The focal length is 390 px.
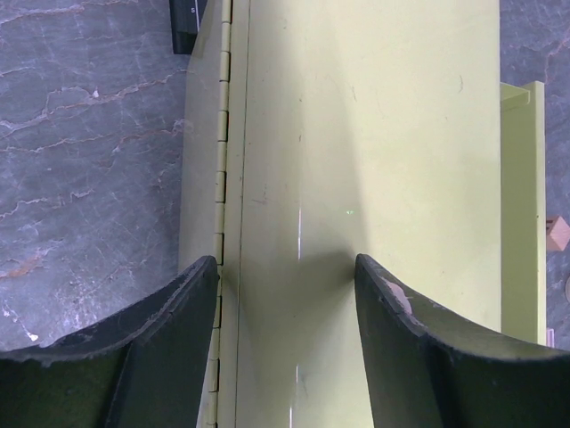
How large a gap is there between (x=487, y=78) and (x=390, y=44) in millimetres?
60

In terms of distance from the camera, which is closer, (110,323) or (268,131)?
(110,323)

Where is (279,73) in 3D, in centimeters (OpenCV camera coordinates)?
(-0.2, -5.3, 14.6)

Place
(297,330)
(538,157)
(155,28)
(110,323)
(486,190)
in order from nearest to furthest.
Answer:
(110,323)
(297,330)
(486,190)
(538,157)
(155,28)

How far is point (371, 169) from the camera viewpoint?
0.157 m

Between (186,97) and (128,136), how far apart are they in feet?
0.182

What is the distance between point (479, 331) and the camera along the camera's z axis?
0.077 meters

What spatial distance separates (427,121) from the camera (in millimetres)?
170

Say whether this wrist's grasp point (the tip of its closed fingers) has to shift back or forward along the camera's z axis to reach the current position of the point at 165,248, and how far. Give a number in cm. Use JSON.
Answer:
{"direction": "forward", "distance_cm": 16.3}

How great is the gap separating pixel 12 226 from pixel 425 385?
0.304 m

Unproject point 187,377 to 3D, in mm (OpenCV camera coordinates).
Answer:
(-26, 44, 103)

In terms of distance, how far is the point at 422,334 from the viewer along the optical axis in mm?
74

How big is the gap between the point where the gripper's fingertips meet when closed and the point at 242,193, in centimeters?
3.1

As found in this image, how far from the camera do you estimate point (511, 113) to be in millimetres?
295

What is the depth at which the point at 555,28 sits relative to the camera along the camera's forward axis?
49.1 centimetres

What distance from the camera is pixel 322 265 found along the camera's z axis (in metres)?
0.145

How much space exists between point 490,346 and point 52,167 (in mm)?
310

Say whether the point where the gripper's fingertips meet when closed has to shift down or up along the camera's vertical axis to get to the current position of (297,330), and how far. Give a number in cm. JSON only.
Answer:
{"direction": "down", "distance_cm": 2.4}

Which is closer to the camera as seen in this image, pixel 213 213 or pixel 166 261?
pixel 213 213

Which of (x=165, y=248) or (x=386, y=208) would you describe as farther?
(x=165, y=248)

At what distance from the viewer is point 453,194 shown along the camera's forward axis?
0.175 metres

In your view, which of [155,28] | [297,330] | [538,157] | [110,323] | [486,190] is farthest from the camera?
[155,28]

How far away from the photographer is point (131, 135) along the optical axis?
307mm

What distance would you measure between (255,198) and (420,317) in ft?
0.262

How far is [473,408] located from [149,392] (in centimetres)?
5.9

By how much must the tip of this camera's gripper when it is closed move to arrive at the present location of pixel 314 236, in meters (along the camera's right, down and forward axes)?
(0.011, -0.010, -0.004)

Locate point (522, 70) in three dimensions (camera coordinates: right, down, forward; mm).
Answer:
(292, -176, 467)
